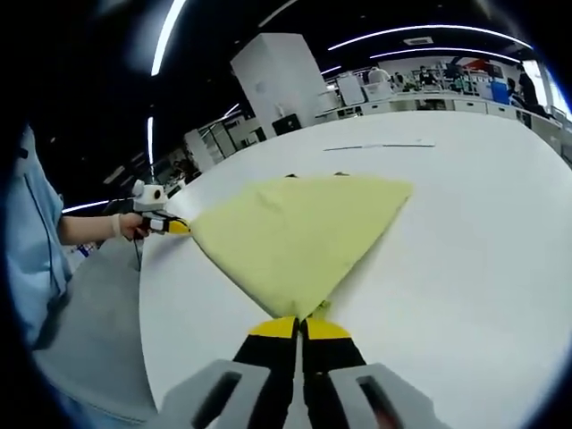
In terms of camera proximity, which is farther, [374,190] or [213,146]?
[213,146]

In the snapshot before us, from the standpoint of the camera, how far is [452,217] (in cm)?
13.8

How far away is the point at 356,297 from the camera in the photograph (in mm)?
128

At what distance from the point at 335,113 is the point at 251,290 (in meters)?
2.987

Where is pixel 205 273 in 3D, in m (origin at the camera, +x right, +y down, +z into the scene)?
(-0.125, 0.060, 0.231)

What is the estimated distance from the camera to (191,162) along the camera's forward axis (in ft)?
15.693

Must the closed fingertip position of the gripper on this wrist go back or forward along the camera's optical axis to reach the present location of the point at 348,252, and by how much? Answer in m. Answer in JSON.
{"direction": "forward", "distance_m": 0.031}

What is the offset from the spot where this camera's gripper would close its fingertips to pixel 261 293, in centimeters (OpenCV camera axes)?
(-4.3, 0.4, 3.6)

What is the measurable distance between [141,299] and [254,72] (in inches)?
134.99

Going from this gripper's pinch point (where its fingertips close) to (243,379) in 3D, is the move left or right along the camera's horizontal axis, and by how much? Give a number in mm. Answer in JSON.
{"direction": "left", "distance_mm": 29}

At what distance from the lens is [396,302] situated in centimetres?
11.1

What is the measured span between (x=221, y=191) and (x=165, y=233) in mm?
233

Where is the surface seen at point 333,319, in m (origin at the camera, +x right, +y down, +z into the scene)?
(0.026, 0.064, 0.121)

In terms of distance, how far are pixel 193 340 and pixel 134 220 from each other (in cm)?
35.9

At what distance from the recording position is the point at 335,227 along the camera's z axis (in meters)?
0.190

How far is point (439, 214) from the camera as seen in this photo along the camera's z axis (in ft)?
0.494

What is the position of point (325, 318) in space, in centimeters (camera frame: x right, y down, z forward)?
(2.1, 6.4, 12.3)

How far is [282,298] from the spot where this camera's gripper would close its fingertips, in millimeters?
30

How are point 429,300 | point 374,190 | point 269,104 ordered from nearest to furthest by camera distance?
1. point 429,300
2. point 374,190
3. point 269,104

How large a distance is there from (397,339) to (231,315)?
14.1cm

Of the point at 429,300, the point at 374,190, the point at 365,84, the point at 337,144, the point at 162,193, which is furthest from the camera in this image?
the point at 365,84

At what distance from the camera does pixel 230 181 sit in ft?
2.055

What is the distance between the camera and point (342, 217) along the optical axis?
200 millimetres

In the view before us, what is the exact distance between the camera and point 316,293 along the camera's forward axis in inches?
5.41

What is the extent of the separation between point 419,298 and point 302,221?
0.152 metres

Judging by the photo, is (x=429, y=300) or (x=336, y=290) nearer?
(x=429, y=300)

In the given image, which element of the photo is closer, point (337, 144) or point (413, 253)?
point (413, 253)
